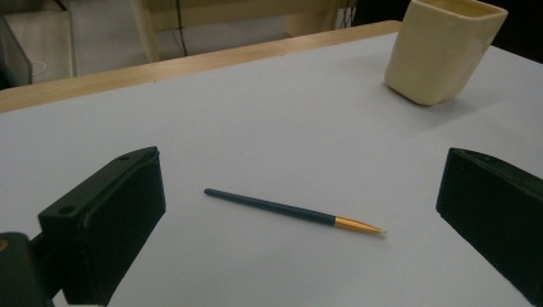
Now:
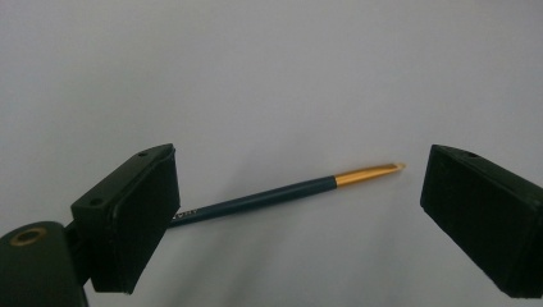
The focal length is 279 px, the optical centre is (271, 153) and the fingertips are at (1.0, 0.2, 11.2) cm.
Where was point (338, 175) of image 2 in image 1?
[337, 217]
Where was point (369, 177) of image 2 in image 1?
[361, 228]
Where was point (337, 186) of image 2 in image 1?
[334, 223]
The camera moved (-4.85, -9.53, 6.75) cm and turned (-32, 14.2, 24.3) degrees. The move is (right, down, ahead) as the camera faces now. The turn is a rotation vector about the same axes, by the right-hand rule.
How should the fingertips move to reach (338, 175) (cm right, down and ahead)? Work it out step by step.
Match in image 1: (337, 217)
Lens distortion: small
With the camera's turn undone = (337, 217) rotated by (32, -14.2, -24.3) degrees = (255, 42)
Shift in y = 42 - 175 = -133 px
Pixels from centre = 42 - 153 = -111 px
Depth = (focal length * move down - pixels from centre * move ahead) / shift = (279 * (-9.53) - (-111) * 6.75) / (-133) = (-2658.87 - (-749.25)) / (-133) = -1909.62 / (-133) = 14.4 cm
Right of the camera = (x - centre x) * depth / focal length = (338 - 271) * 14.4 / 279 = 3.5 cm
Down from the camera = (y - centre y) * depth / focal length = (175 - 153) * 14.4 / 279 = 1.1 cm
From the fingertips = (right, down, depth) - fingertips = (3.5, 1.1, 14.4) - (1.0, 0.2, 11.2) = (2.5, 0.9, 3.2) cm
Would closing now pinch that exact spot? no
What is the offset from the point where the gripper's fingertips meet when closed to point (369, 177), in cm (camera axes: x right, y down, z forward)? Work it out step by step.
Match in image 1: (361, 228)
Lens distortion: small
With the camera's turn undone = (361, 228) rotated by (32, -14.2, -24.3) degrees = (280, 43)
Shift in y = 43 - 177 = -134 px
Pixels from centre = 43 - 153 = -110 px
Depth = (focal length * move down - pixels from centre * move ahead) / shift = (279 * (-9.53) - (-110) * 6.75) / (-134) = (-2658.87 - (-742.5)) / (-134) = -1916.37 / (-134) = 14.3 cm
Right of the camera = (x - centre x) * depth / focal length = (369 - 271) * 14.3 / 279 = 5.0 cm
Down from the camera = (y - centre y) * depth / focal length = (177 - 153) * 14.3 / 279 = 1.2 cm
From the fingertips = (right, down, depth) - fingertips = (5.0, 1.2, 14.3) - (1.0, 0.2, 11.2) = (4.0, 1.0, 3.1) cm
Would closing now pinch that exact spot? no
